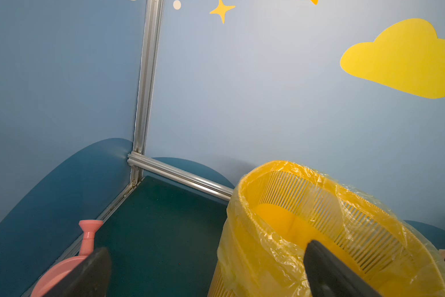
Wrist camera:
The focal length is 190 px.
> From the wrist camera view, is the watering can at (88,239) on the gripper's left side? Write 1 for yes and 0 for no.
1
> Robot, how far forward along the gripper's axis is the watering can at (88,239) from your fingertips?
185 mm
